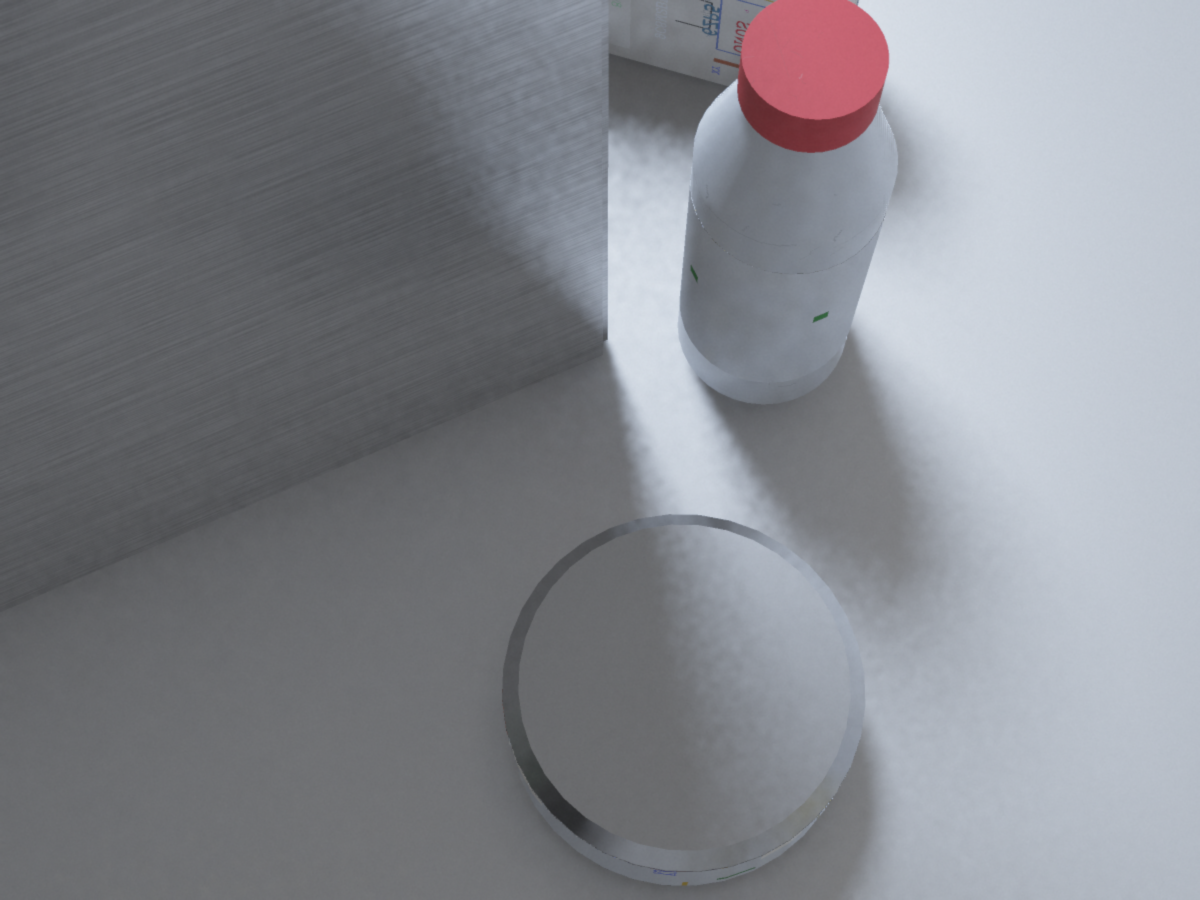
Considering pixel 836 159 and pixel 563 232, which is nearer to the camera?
pixel 836 159

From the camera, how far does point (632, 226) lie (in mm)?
487

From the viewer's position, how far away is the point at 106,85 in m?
0.282

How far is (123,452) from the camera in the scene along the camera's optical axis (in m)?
0.399

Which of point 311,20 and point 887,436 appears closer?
point 311,20

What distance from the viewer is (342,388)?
1.377ft

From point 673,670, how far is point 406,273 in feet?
0.362

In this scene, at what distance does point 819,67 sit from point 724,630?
0.133m

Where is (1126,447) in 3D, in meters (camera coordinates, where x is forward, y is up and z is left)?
(0.463, 0.001, -0.139)

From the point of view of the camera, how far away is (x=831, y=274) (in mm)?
399

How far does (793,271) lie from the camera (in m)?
0.394

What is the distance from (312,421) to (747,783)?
137 mm

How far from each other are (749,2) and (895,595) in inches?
6.31

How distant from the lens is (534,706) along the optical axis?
1.322 ft

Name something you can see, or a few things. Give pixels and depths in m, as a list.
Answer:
- bottle (786, 202): 0.374 m

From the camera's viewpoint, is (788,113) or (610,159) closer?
(788,113)

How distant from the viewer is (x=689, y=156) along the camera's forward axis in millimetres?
494

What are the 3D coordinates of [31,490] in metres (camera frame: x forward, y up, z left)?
(0.395, -0.009, 0.129)
